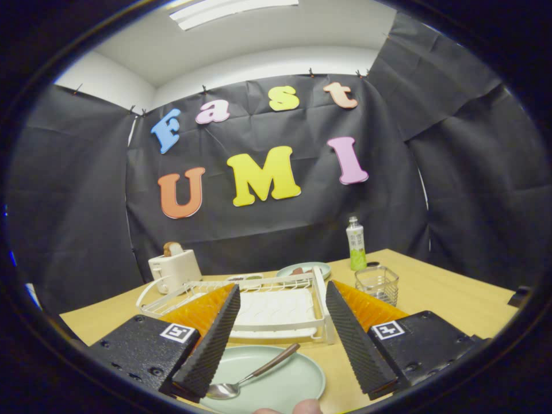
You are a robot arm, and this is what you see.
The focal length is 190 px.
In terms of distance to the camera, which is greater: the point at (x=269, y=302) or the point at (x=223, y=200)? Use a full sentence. As for the point at (x=269, y=302) and the point at (x=223, y=200), the farther away is the point at (x=223, y=200).
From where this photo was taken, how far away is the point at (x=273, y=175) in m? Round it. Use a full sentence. The scene depth at the point at (x=273, y=175) is 0.95 metres.
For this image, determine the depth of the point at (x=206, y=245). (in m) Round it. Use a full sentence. Measured from the camera, the point at (x=206, y=245) is 0.93 metres away.
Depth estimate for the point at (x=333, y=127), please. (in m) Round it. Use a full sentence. Looking through the camera, the point at (x=333, y=127) is about 0.96 metres away.
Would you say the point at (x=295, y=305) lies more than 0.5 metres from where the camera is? no
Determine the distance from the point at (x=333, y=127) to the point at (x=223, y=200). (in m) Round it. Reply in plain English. Straight-line distance, the point at (x=333, y=127) to the point at (x=223, y=200): 0.79 metres.
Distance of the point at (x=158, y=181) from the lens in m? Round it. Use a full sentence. Seen from the camera, the point at (x=158, y=181) lies at a depth of 0.97 metres.
